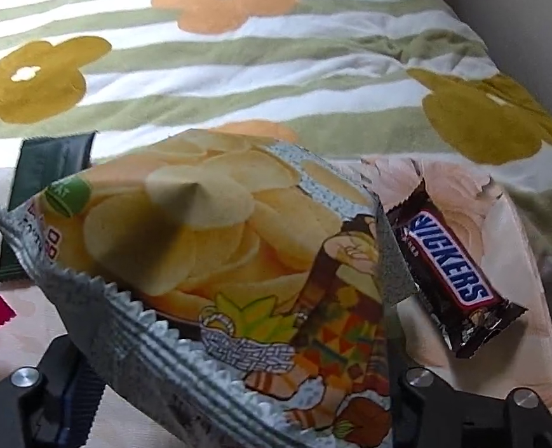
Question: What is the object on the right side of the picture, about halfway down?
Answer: A Snickers bar

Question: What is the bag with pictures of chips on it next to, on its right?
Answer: The bag is next to a Snickers bar in a dark wrapper.

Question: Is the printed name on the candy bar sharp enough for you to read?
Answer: Yes, mostly readable

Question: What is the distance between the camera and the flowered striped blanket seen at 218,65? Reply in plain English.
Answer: It's 0.542 m away.

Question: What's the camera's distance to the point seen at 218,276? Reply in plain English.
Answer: The depth is 0.076 m.

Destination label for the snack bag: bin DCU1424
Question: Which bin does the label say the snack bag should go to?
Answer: Bin DCU1424

